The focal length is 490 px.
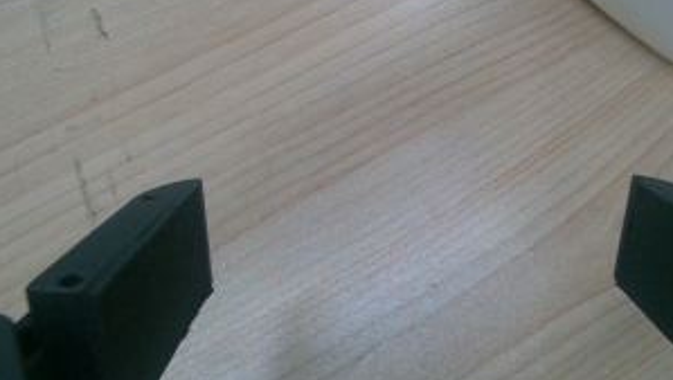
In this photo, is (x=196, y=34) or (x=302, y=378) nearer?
(x=302, y=378)

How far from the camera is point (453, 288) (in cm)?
13.0

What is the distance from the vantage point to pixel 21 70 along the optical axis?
0.612 ft

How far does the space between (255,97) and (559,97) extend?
3.99 inches

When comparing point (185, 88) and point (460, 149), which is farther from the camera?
point (185, 88)

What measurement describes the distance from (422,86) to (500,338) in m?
0.084

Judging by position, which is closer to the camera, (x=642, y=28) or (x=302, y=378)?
(x=302, y=378)

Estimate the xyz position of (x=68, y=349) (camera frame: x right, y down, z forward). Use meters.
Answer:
(-0.034, 0.020, 0.063)

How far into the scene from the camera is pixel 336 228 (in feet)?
0.467

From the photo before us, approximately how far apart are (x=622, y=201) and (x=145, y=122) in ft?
0.501

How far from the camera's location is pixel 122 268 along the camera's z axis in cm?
6.9

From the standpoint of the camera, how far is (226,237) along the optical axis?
145mm

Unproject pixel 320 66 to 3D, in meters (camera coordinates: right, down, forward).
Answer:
(-0.005, -0.044, 0.172)

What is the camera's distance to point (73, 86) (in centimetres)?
18.0

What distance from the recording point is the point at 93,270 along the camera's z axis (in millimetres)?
66

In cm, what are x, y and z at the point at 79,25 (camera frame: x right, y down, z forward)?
(-10.1, -6.5, 19.5)

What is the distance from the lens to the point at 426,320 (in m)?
0.127

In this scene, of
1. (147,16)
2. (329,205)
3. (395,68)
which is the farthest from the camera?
(147,16)

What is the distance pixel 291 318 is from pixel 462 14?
12.3cm

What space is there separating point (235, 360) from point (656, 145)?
5.37 inches

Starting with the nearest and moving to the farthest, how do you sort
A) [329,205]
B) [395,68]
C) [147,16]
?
[329,205]
[395,68]
[147,16]

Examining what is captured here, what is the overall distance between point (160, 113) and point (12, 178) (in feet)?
0.168

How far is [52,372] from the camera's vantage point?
65 millimetres
